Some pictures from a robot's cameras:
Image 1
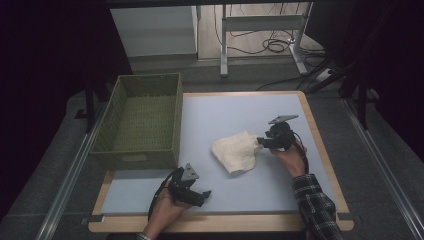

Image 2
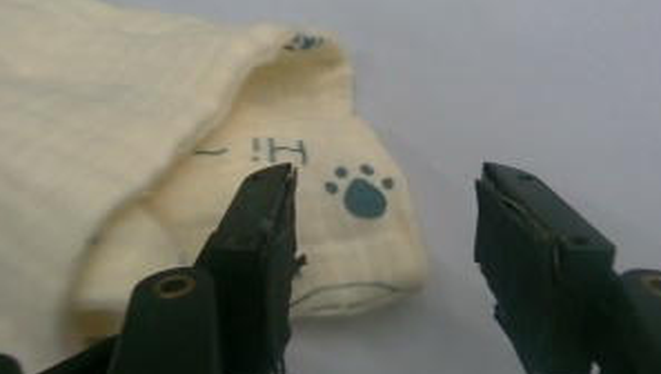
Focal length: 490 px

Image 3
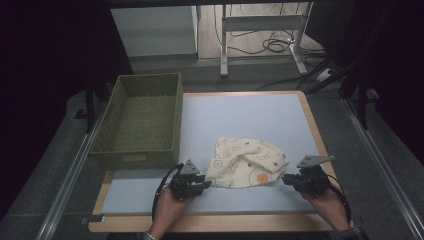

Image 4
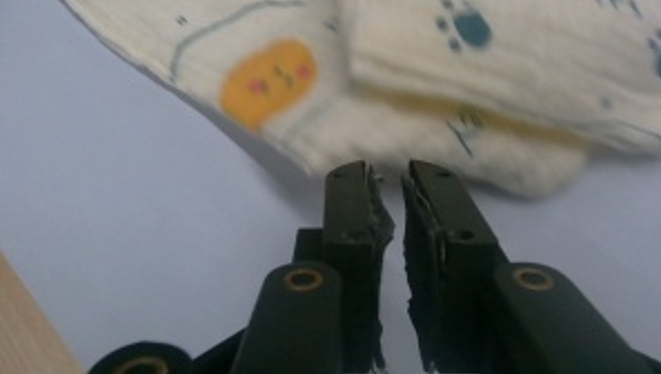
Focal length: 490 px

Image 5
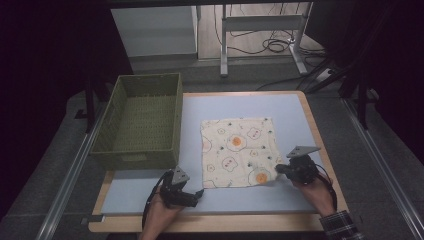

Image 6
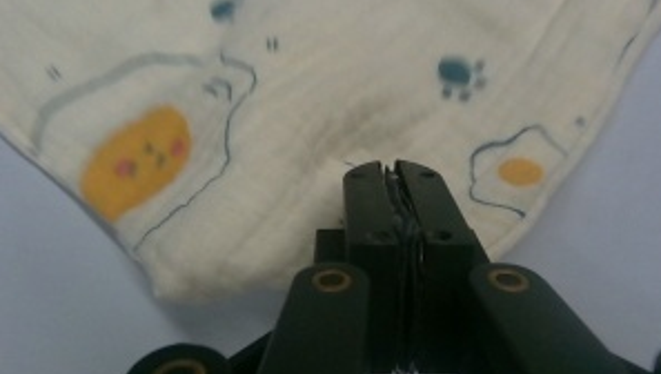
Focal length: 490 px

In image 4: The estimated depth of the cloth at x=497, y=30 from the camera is 14.1 centimetres.
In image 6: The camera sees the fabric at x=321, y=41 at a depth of 15.5 centimetres.
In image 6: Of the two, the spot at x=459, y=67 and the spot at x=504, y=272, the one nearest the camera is the spot at x=504, y=272.
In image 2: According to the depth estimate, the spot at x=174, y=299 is 6.7 centimetres from the camera.
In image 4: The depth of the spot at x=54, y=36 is 19.8 centimetres.
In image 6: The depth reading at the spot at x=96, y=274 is 13.4 centimetres.
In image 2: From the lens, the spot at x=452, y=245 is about 14.1 centimetres away.
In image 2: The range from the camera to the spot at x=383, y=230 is 11.9 centimetres.
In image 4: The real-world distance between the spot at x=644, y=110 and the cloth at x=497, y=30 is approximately 5.4 centimetres.
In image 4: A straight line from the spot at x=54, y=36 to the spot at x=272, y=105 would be 10.4 centimetres long.
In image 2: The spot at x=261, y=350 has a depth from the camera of 7.5 centimetres.
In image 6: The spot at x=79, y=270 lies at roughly 13.5 centimetres from the camera.
